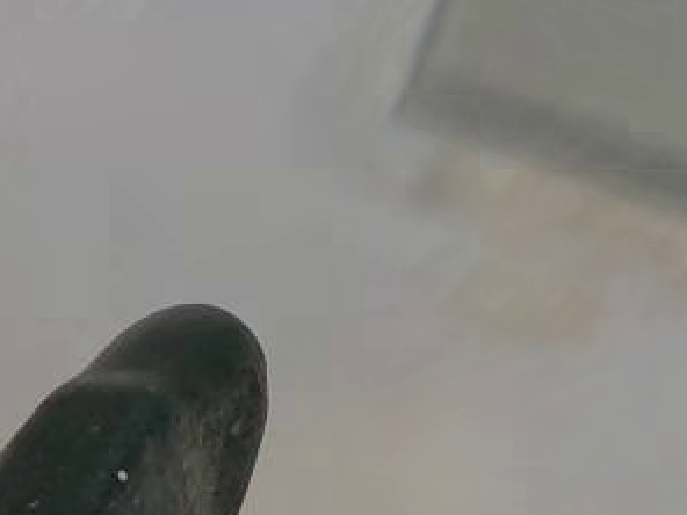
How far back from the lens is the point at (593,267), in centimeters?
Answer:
about 19.0 cm
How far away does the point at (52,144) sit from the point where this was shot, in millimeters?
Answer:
about 177 mm
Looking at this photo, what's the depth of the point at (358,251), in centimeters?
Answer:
about 18.7 cm
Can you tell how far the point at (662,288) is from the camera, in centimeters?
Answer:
about 19.2 cm
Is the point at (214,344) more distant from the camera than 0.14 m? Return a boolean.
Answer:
false
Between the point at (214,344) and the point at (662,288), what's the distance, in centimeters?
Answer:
about 12.7 cm
